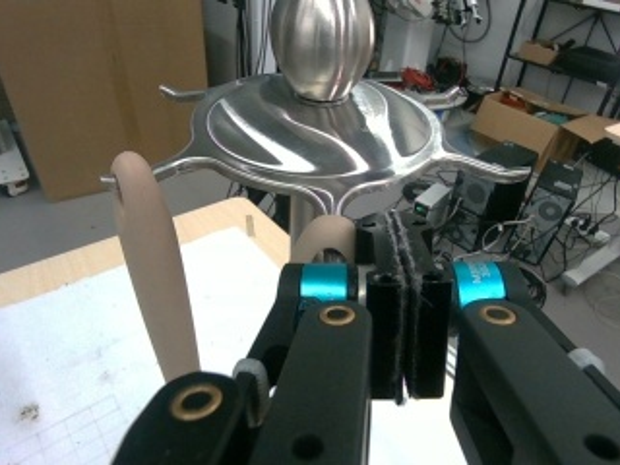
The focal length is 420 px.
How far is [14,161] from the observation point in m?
1.93

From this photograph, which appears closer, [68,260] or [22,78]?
[68,260]

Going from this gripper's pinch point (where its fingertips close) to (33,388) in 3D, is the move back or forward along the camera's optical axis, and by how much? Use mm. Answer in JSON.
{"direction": "forward", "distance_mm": 376}

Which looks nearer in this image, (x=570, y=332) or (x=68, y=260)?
(x=68, y=260)

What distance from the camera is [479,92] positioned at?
9.301 feet

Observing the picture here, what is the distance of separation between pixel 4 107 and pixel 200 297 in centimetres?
216.6

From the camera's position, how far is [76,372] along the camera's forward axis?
0.50 metres

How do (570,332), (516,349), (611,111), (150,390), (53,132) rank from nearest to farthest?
(516,349) < (150,390) < (570,332) < (53,132) < (611,111)

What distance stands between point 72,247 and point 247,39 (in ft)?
3.27

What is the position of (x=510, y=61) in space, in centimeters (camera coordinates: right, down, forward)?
(137.6, -117.7, 276.0)

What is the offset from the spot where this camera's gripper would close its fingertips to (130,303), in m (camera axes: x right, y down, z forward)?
(-0.258, 0.089, 0.477)

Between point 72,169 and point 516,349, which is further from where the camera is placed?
point 72,169

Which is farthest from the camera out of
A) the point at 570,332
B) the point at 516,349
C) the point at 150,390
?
the point at 570,332

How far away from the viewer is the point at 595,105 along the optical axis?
2397 mm

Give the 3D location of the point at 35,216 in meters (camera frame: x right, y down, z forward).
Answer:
(-1.084, -0.066, 1.768)

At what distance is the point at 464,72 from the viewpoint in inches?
116.00

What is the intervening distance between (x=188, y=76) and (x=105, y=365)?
1.64m

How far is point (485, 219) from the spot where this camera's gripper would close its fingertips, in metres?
1.63

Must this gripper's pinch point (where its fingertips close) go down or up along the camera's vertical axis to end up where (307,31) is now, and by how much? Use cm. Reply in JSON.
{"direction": "up", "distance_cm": 7.9}

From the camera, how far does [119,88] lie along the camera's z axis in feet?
5.80

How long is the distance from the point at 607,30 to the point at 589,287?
1769 millimetres

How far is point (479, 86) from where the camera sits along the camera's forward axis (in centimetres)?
290.4

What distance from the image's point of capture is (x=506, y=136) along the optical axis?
231.5 cm

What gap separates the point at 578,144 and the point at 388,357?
2.61 meters

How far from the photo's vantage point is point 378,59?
2.88 m

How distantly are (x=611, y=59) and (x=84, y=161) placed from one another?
2768mm

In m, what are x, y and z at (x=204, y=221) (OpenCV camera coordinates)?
(-0.182, -0.019, 0.757)
